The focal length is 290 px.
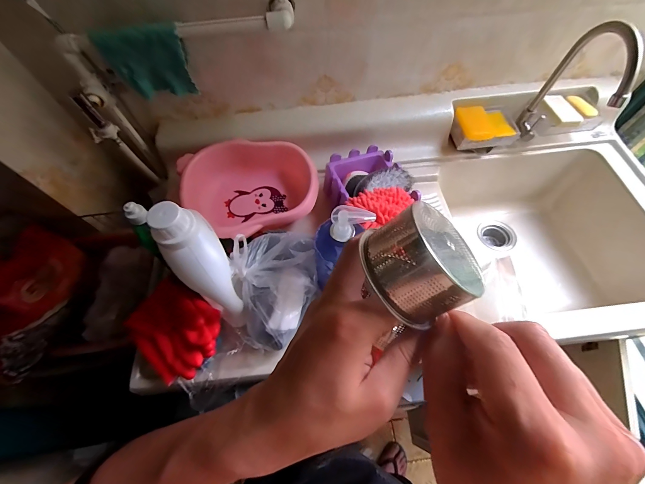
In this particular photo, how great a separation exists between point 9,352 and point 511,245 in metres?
1.216

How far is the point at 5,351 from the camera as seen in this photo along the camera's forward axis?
53.6 centimetres

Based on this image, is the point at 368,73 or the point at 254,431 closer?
the point at 254,431

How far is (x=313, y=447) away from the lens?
0.540 feet

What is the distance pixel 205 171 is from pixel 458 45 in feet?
2.111

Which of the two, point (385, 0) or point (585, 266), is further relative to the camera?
point (585, 266)

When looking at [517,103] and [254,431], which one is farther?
[517,103]

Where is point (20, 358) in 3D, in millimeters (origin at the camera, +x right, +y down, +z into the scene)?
(-565, 219, 549)

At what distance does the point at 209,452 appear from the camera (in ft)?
0.600

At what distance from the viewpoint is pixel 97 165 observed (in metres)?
0.675

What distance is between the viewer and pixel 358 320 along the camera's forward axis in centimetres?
17.1

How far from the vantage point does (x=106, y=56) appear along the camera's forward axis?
0.526 meters

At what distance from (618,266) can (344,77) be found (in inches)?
33.35

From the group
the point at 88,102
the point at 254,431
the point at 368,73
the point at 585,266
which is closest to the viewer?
the point at 254,431

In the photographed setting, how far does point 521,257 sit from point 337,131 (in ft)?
2.146

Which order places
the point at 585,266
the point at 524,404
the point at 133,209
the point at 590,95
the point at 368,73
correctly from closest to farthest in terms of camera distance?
the point at 524,404, the point at 133,209, the point at 368,73, the point at 590,95, the point at 585,266

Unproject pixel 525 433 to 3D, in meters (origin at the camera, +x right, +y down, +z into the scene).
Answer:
(0.082, 0.078, 0.119)

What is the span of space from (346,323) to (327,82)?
677mm

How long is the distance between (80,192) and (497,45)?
1.010 m

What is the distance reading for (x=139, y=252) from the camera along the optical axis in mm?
656

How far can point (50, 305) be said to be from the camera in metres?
0.568

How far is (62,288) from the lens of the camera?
0.583 meters

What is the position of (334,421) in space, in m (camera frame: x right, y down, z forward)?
(0.007, 0.098, 0.160)
